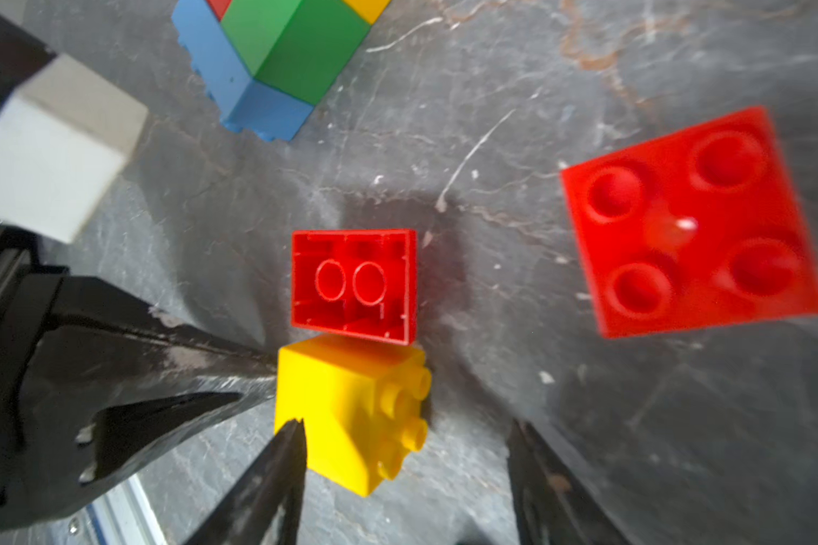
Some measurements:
Input: Is the yellow brick seen at (344, 406) located left of the jaws in this frame?
Output: Yes.
Input: To get the red four-stud brick seen at (691, 226) over to the yellow brick seen at (344, 406), would it have to move closer to the camera or farther from the camera?
Output: farther
Input: The red four-stud brick seen at (691, 226) stays put; to reach it, must the upturned red brick seen at (355, 284) move farther from the camera or closer to it?
Output: closer
